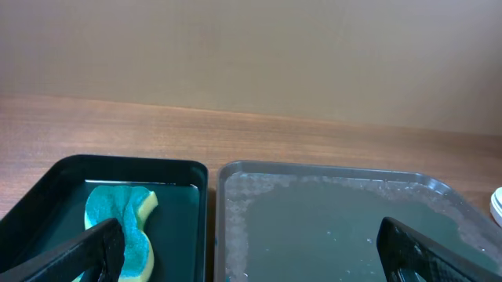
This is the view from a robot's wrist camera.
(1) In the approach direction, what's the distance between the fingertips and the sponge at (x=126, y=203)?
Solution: 148 millimeters
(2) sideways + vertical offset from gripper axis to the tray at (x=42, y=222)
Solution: left 227 millimeters / down 129 millimeters
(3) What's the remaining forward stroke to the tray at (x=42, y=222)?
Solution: 137 millimeters
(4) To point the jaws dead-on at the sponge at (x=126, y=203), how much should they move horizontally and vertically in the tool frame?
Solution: left 136 millimeters / down 111 millimeters
